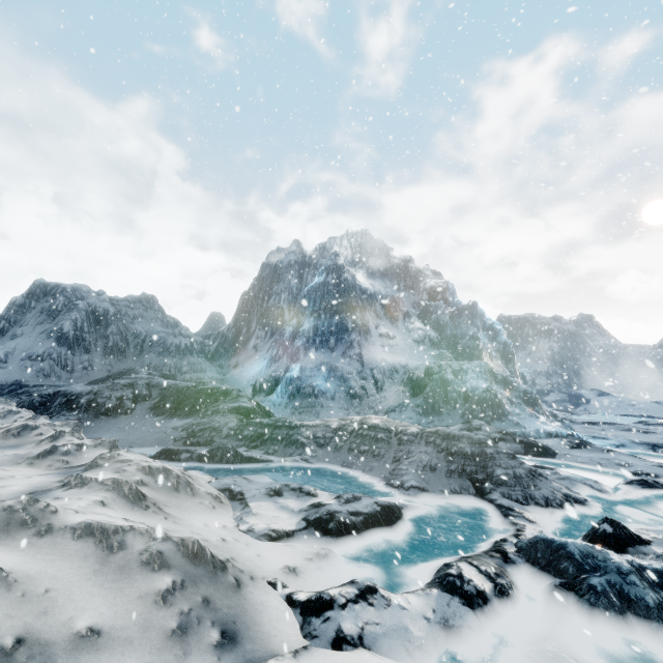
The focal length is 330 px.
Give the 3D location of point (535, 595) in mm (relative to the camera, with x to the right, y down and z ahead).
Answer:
(3250, 4210, 5293)

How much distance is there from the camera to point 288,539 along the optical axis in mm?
6367

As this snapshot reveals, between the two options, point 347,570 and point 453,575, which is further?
point 347,570

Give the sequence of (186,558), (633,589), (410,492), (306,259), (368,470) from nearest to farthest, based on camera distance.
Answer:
(186,558), (633,589), (410,492), (368,470), (306,259)

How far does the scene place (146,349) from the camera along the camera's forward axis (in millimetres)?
33562

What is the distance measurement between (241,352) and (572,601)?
43196 millimetres

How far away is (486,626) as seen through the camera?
448 centimetres

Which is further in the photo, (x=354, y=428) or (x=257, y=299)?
(x=257, y=299)

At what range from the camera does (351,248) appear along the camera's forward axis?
5362cm

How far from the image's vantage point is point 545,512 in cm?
860

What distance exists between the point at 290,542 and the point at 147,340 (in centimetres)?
3388

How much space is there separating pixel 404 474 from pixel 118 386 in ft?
54.9

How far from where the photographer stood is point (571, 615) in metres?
4.78

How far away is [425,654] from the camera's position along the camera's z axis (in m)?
3.94

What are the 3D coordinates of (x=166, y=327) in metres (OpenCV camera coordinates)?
(-19.36, -0.42, 38.84)

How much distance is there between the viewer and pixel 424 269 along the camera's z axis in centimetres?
5347

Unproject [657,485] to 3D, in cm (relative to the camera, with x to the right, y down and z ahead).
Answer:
(1120, 529, 1140)

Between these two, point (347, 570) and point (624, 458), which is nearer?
point (347, 570)

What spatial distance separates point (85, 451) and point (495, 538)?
1078cm

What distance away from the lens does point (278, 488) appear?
8.45 m

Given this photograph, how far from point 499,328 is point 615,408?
108 feet

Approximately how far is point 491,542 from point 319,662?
15.8ft

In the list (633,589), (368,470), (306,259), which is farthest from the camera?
(306,259)
